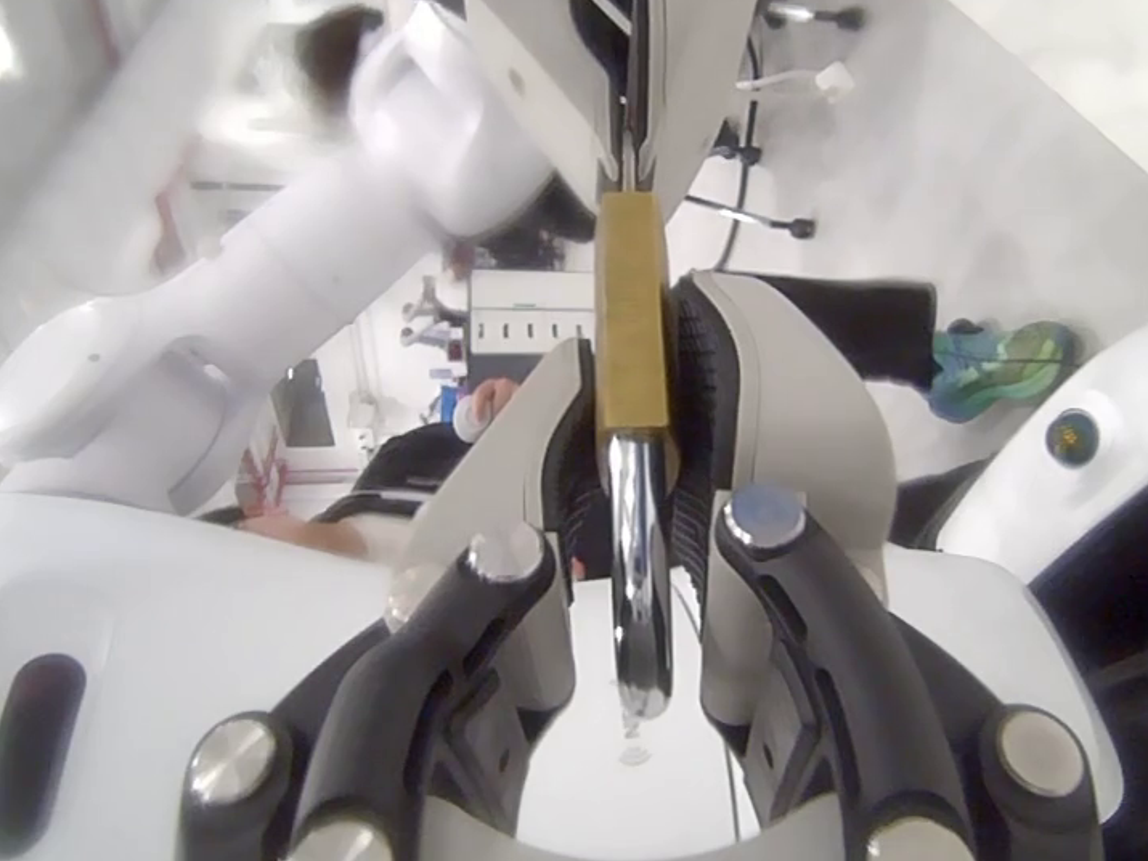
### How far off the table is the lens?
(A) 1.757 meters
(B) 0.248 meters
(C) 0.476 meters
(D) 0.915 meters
(B) 0.248 meters

